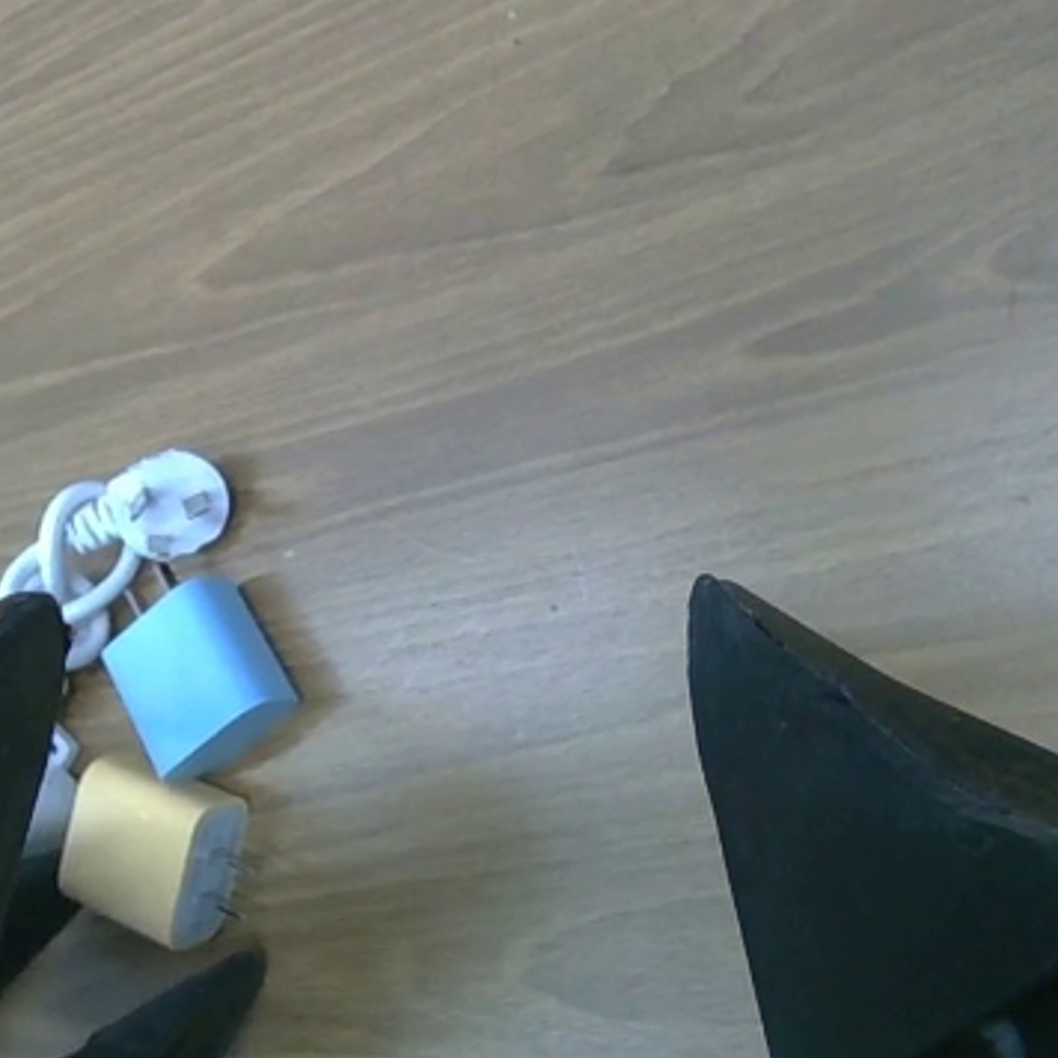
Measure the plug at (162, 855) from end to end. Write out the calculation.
Physical size ≈ 5.0 cm
Opposite edges: (70, 820), (234, 883)
Size in the image = √((234 - 70)² + (883 - 820)²) = 176 px
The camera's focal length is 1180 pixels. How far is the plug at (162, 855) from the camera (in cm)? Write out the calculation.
Depth = focal length · physical size / size in the image = 1180 · 5.0 / 176 = 33.5 cm
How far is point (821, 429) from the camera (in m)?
0.279
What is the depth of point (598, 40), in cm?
31.8
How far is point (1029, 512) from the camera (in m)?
0.257
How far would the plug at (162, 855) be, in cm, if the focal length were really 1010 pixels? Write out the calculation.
Depth = focal length · physical size / size in the image = 1010 · 5.0 / 176 = 28.7 cm
